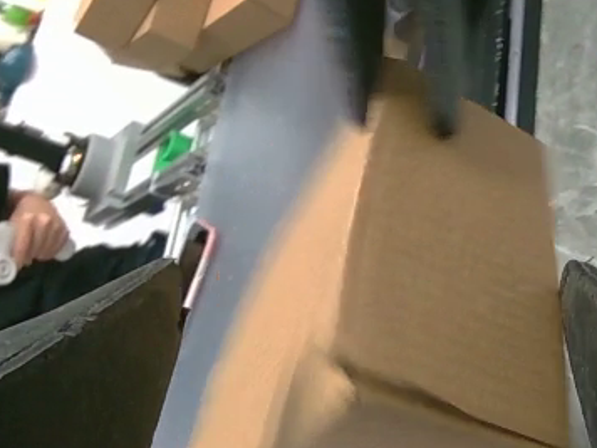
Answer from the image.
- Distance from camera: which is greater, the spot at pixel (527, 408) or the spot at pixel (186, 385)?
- the spot at pixel (186, 385)
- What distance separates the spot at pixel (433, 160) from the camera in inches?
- 5.8 in
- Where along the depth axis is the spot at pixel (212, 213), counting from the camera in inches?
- 31.4 in
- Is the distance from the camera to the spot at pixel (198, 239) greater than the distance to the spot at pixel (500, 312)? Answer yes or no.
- yes
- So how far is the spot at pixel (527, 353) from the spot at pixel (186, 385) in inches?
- 24.4 in
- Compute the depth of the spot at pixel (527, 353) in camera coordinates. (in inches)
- 5.0 in
